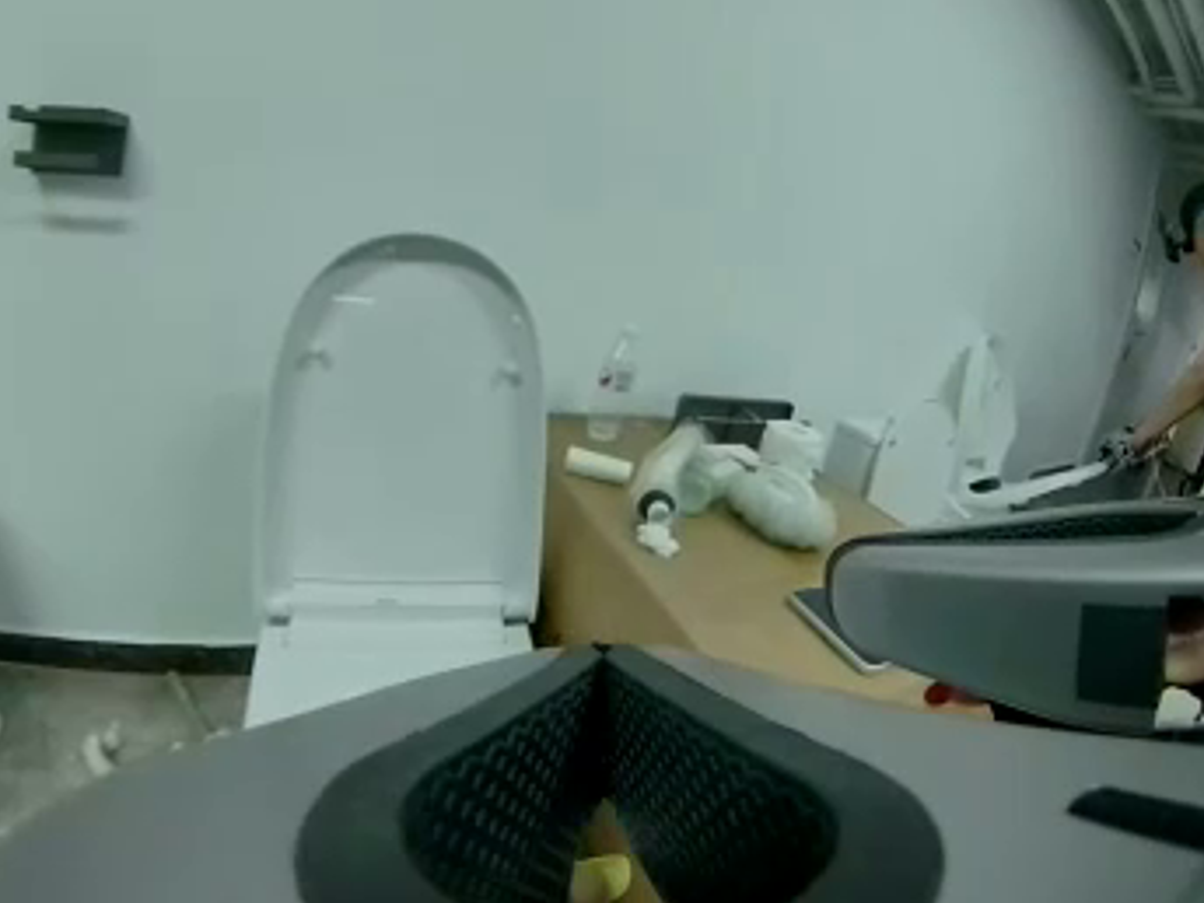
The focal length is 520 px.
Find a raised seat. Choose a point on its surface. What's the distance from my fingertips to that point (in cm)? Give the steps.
Where the fingertips would meet: at (637, 625), depth ≈ 11.0 cm
Raised seat: at (404, 425), depth ≈ 67.7 cm
Forward = object depth - fingertip depth = 67.7 - 11.0 = 56.7 cm
Right of the fingertips ≈ -27.0 cm
Down from the fingertips ≈ 0.2 cm
Distance = sqrt(forward^2 + right^2 + down^2) = sqrt(56.7^2 + (-27.0)^2 + 0.2^2) = 62.8 cm
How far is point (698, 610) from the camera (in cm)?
53.1
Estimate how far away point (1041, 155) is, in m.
1.567
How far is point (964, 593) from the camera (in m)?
0.077
